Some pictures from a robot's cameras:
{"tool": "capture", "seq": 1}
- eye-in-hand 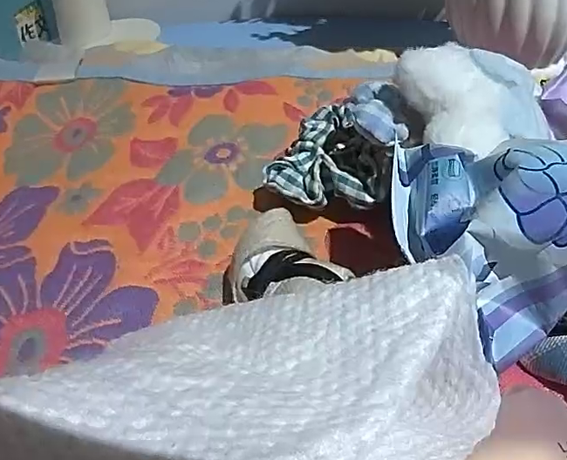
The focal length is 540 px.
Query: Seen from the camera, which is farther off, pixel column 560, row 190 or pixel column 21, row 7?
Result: pixel column 21, row 7
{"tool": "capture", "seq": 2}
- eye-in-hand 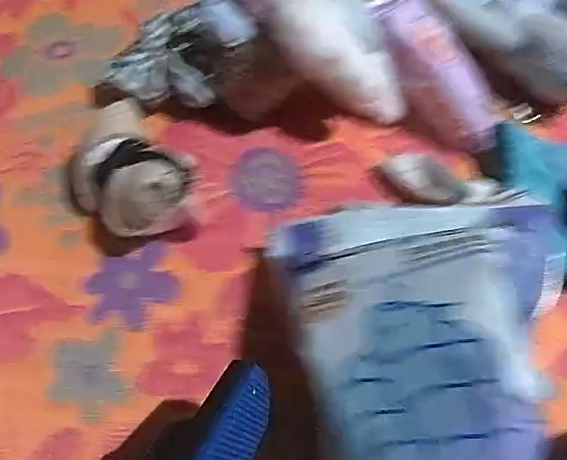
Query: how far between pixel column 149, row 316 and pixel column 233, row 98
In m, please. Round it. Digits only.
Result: 0.10
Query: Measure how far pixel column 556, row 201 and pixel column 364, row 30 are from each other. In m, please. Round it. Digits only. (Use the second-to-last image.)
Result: 0.33
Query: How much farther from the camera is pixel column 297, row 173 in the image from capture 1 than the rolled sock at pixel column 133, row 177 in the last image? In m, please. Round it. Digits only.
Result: 0.06
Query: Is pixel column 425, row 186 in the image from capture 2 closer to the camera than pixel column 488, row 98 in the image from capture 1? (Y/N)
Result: N
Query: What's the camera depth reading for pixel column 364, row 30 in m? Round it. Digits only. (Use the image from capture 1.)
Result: 0.41
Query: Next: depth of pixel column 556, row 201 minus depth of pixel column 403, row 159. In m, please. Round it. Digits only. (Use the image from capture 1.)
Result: -0.04
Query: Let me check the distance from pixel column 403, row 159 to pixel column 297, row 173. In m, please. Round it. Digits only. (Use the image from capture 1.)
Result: 0.07
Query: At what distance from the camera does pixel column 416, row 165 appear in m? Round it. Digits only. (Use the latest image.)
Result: 0.22
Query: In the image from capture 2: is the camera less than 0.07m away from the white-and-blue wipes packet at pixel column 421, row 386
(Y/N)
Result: N
